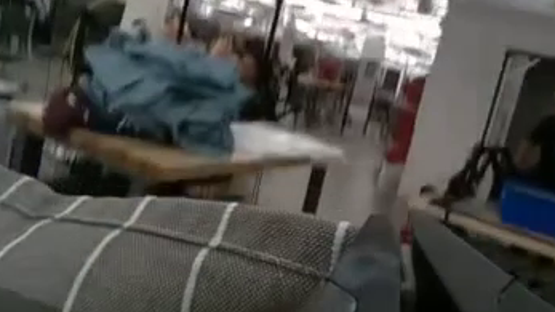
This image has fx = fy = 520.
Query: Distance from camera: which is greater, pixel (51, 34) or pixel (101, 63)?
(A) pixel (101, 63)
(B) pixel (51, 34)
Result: B
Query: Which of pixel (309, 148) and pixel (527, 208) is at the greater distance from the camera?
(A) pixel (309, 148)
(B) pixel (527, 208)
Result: B
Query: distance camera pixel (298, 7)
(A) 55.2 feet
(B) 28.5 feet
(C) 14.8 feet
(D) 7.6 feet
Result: C
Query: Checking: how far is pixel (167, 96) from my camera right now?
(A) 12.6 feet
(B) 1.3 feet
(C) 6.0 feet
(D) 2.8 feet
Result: C
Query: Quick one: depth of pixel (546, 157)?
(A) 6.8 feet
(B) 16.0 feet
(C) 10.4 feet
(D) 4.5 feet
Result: C
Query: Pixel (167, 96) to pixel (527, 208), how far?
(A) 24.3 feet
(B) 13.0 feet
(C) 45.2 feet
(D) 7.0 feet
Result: D
